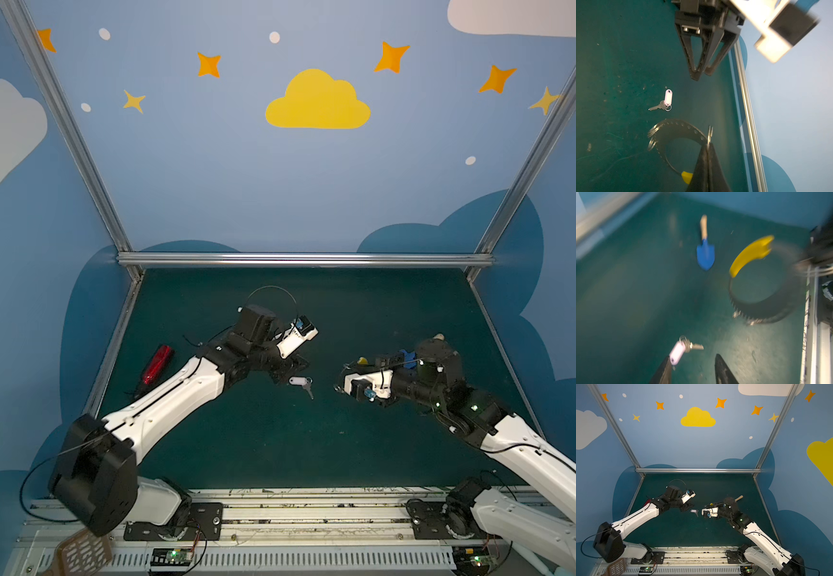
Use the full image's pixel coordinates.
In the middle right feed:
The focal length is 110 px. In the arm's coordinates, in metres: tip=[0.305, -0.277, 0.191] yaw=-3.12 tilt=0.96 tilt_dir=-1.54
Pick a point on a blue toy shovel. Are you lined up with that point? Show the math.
Blue toy shovel: at (705, 255)
Going straight down, the gripper lands at: (692, 360)
Offset right in the picture ≈ 0.050 m
Offset up in the picture ≈ 0.294 m
Picture right, in the arm's axes = (cos(yaw), sin(yaw)) = (cos(-3.12), sin(-3.12)) = (-1.000, -0.022)
Picture up, in the arm's axes = (-sin(yaw), cos(yaw)) = (0.022, -1.000)
Move = offset right × picture right + offset up × picture up = 0.050 × (-1.000, -0.022) + 0.294 × (0.022, -1.000) = (-0.044, -0.295) m
Goal = tip + move = (0.305, -0.277) + (-0.044, -0.295) = (0.261, -0.572) m
Distance to move = √((-0.044)² + (-0.295)²) = 0.298 m
Lined up (within 0.02 m)? 0.298 ≥ 0.02, so no
